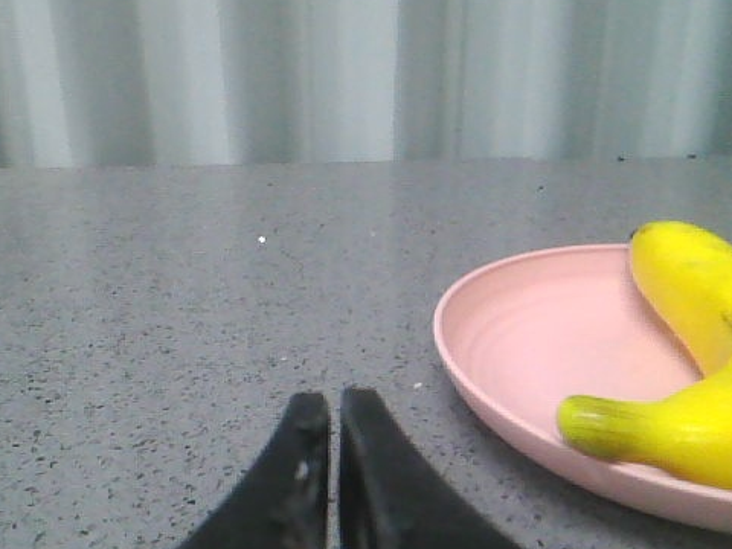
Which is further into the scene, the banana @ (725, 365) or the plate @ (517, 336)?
plate
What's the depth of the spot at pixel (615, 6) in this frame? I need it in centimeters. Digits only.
66.2
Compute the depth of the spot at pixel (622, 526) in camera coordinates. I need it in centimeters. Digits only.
24.1
